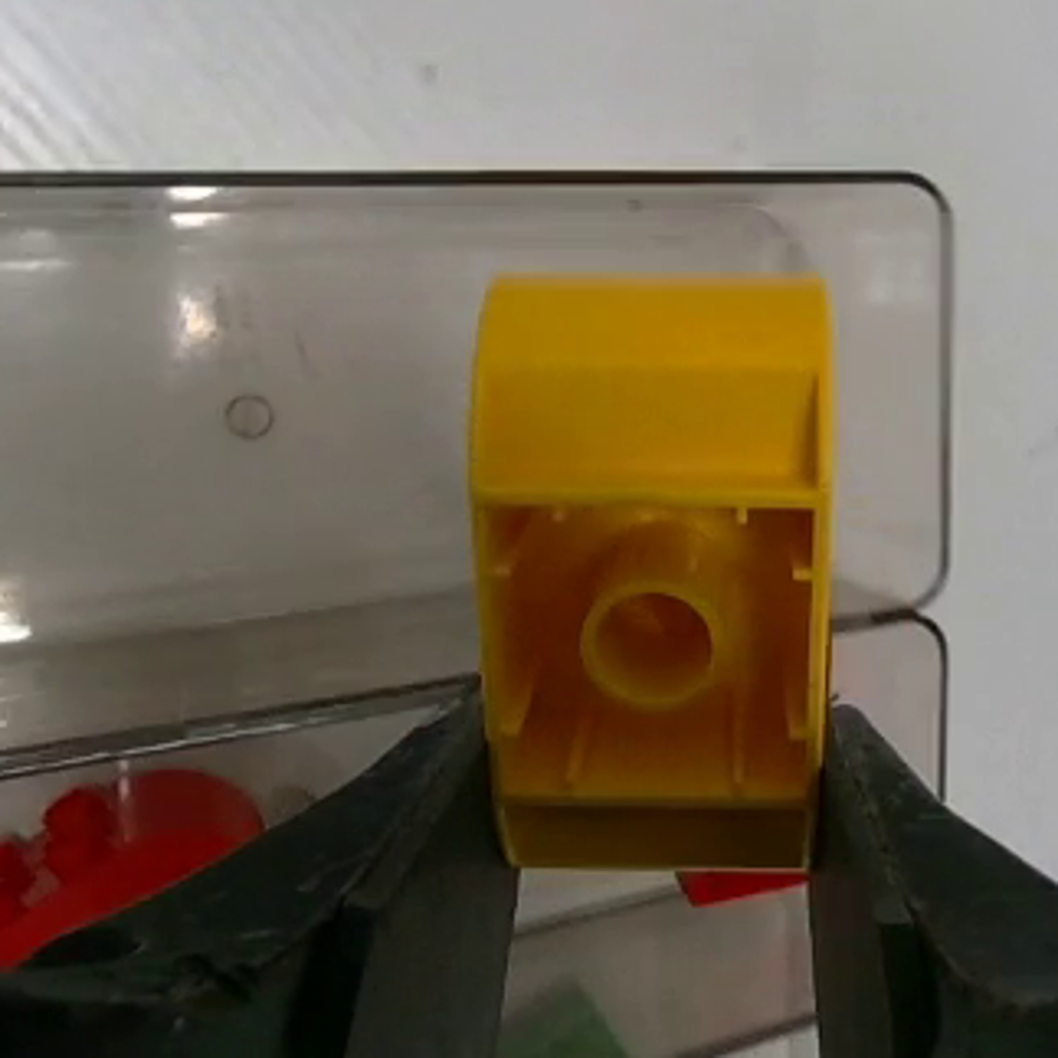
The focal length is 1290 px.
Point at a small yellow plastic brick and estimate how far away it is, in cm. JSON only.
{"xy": [650, 584], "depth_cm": 11.8}
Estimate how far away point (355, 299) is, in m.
0.241
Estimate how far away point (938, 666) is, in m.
0.321
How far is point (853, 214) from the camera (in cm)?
28.5
